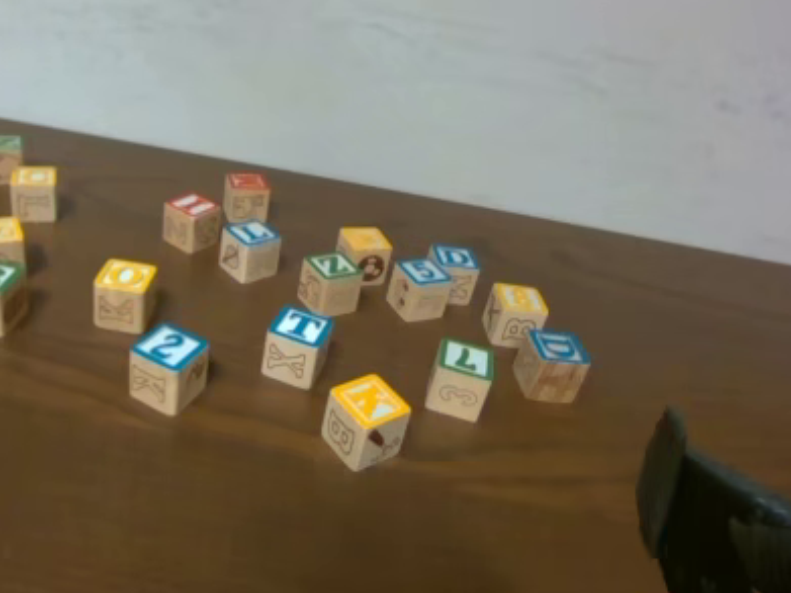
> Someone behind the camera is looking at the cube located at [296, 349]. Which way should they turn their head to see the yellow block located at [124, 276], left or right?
left
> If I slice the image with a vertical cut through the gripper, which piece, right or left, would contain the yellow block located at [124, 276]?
left
